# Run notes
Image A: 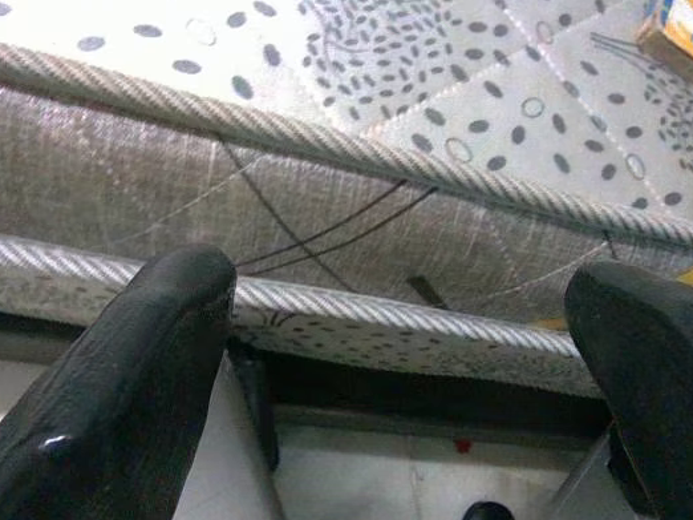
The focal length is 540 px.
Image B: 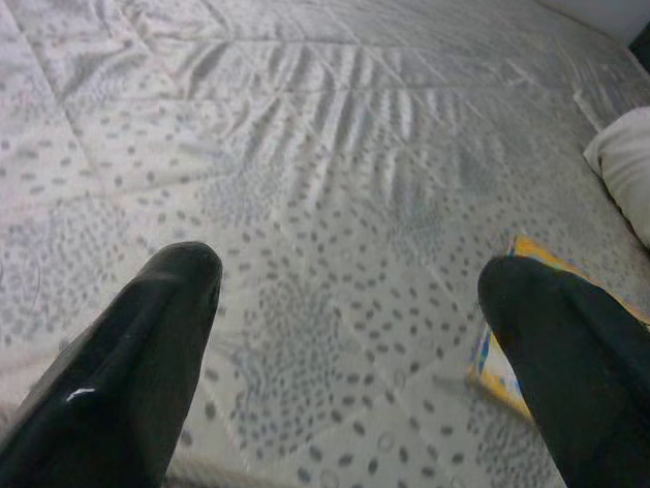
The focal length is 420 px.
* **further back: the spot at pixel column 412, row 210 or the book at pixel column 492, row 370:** the spot at pixel column 412, row 210
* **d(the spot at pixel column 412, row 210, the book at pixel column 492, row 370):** 0.162 m
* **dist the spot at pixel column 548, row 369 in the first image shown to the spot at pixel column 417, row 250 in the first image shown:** 0.148 m
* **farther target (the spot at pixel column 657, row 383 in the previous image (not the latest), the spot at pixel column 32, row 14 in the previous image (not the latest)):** the spot at pixel column 32, row 14 in the previous image (not the latest)
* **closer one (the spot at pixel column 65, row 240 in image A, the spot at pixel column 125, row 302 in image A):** the spot at pixel column 125, row 302 in image A
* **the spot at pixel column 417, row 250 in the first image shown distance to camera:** 0.207 m
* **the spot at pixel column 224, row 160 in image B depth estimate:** 0.355 m
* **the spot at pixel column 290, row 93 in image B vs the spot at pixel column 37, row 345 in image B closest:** the spot at pixel column 37, row 345 in image B
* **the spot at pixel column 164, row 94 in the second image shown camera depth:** 0.381 m
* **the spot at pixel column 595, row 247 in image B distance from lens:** 0.492 m
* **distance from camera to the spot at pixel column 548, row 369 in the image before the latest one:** 0.305 m
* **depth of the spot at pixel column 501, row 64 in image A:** 0.218 m
